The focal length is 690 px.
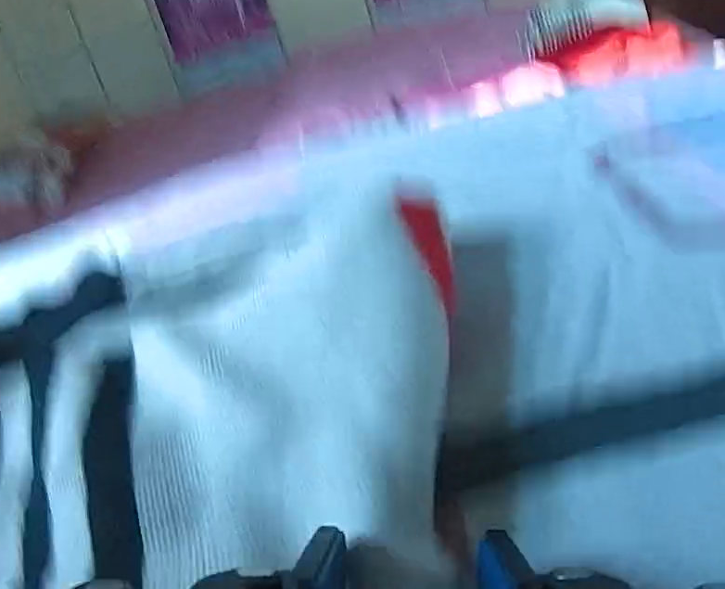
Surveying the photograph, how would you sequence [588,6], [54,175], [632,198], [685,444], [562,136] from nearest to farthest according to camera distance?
[685,444] < [632,198] < [562,136] < [588,6] < [54,175]

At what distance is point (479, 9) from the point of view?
73.55 inches

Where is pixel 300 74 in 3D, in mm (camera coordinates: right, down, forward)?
(-163, -568, 1737)

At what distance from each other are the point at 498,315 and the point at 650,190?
10.2 centimetres

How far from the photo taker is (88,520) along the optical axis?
16.9 centimetres

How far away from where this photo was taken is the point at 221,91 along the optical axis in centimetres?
203.7

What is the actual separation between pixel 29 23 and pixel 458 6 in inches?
64.91

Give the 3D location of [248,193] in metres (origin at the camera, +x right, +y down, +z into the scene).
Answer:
(-0.065, -0.058, 0.391)

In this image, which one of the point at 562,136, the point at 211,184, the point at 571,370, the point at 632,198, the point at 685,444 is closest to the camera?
the point at 685,444

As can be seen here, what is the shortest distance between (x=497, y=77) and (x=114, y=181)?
0.946 metres

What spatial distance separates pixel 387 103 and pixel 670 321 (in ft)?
3.759

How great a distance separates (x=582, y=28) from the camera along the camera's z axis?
132.4cm

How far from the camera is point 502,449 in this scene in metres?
0.184

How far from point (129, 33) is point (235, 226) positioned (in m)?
2.461

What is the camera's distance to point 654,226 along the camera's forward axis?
0.829ft

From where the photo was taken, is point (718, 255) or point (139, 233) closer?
point (718, 255)

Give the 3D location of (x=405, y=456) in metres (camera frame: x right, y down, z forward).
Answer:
(0.009, 0.035, 0.150)

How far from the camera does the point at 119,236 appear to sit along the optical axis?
40.3cm

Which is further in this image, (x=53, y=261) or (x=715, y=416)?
(x=53, y=261)

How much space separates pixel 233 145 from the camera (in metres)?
1.545

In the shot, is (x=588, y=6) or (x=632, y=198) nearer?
(x=632, y=198)

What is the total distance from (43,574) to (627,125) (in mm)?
327

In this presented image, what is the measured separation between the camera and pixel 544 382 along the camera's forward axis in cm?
20.0
